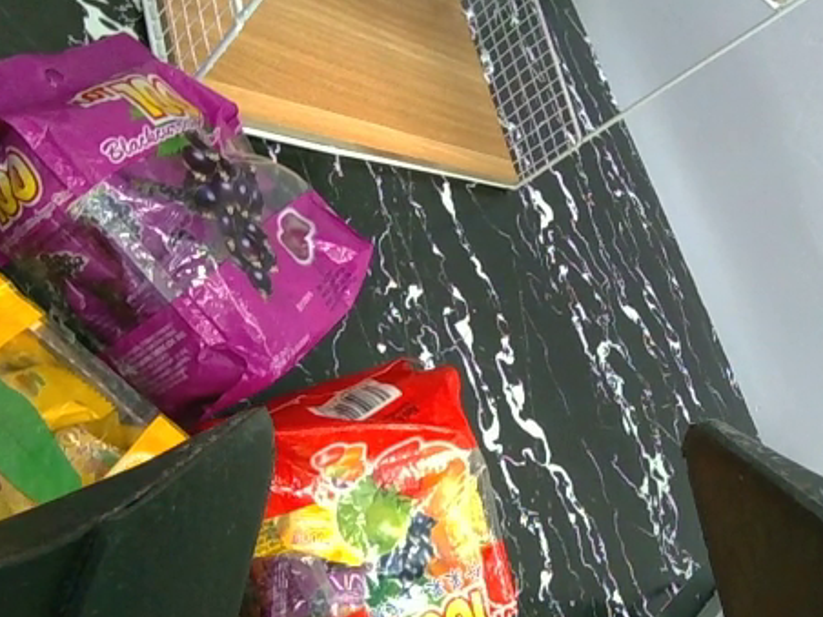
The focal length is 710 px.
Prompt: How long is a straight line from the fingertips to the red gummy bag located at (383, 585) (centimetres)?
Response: 19.6 centimetres.

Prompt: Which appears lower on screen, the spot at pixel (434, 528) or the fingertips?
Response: The spot at pixel (434, 528).

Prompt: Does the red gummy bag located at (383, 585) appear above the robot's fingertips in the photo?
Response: Nope.

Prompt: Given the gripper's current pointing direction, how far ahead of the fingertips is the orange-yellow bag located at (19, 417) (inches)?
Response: 1.6 inches.

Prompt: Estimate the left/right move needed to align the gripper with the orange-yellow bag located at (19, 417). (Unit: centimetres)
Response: 14.6 centimetres to the left.

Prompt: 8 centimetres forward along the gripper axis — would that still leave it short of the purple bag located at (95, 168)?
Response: Yep.

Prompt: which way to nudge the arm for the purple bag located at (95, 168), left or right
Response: Left.

